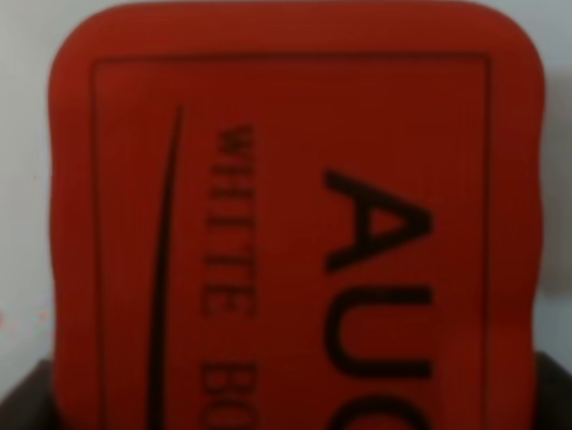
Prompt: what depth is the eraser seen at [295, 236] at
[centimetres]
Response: 9.3 centimeters

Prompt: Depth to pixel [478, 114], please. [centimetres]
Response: 9.1 centimeters

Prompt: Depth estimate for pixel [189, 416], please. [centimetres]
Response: 9.5 centimeters

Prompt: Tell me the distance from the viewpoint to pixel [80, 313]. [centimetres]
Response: 9.4 centimeters

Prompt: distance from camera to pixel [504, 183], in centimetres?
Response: 9.2 centimeters

